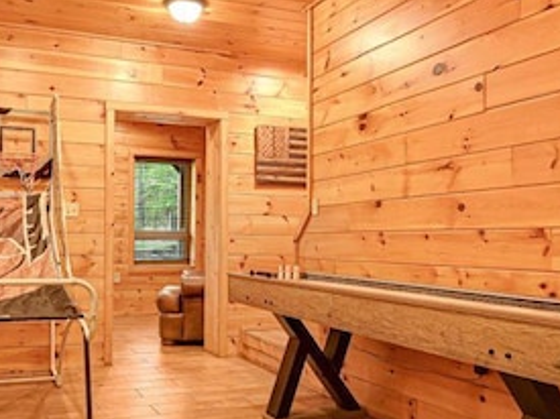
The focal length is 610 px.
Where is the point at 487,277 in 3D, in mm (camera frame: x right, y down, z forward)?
(817, 278, 2536)

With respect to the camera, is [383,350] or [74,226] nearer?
[383,350]

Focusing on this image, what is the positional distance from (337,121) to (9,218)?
6.63 ft

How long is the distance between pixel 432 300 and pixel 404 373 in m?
1.10

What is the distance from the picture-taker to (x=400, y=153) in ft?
10.00

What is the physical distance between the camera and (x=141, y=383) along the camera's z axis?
3.88 metres

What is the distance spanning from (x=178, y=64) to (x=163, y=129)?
10.2 feet

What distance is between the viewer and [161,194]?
8093 millimetres

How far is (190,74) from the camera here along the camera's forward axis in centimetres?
475

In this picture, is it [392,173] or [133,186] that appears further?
[133,186]

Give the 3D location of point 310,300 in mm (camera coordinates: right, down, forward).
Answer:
(122, 402, 2690)

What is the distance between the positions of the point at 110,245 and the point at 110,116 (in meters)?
0.95

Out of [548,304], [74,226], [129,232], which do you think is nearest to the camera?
[548,304]

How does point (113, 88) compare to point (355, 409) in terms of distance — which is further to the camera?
point (113, 88)

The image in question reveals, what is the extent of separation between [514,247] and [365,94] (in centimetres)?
126

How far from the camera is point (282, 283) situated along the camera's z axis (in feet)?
9.61

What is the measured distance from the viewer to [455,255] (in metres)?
2.70

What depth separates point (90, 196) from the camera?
14.2 feet

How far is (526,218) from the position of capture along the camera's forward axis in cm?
239

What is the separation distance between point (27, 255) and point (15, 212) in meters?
0.34

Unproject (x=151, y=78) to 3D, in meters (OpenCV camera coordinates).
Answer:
(-1.00, -1.00, 4.60)

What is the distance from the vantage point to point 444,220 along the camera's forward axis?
277 centimetres

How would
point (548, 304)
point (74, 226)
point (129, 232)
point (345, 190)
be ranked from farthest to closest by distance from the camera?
point (129, 232) > point (74, 226) > point (345, 190) > point (548, 304)
